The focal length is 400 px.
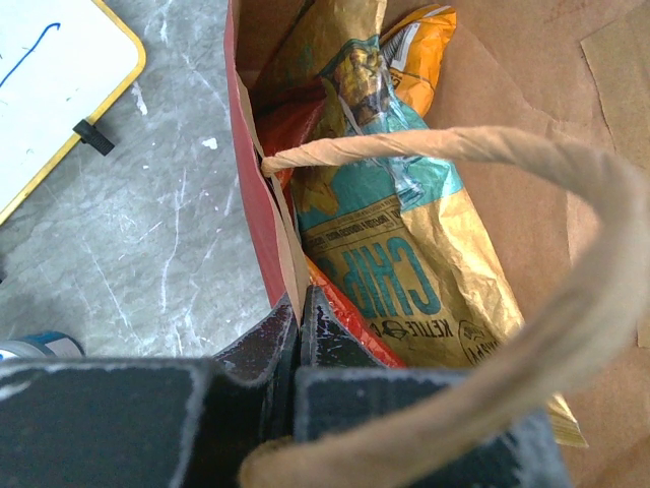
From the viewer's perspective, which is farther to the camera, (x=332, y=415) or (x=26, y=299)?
(x=26, y=299)

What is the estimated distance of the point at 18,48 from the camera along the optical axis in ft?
0.98

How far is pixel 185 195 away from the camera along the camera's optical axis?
1.206 feet

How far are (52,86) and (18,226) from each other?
0.410 ft

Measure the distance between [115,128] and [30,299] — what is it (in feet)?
0.55

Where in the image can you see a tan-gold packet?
(406, 255)

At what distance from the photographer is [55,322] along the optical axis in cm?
34.5

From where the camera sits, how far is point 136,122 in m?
0.37

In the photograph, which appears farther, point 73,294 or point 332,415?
point 73,294

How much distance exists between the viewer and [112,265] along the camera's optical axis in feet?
1.16

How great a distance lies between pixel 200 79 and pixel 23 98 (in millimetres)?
143

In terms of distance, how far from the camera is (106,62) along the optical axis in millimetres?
331

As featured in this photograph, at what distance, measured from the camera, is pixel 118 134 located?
1.191 ft

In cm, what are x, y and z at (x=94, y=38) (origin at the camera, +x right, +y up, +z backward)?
(-18.8, 17.1, -32.2)

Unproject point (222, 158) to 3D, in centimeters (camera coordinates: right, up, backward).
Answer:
(-9.5, 8.3, -37.5)

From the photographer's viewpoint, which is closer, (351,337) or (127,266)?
(351,337)

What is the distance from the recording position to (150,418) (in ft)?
0.10
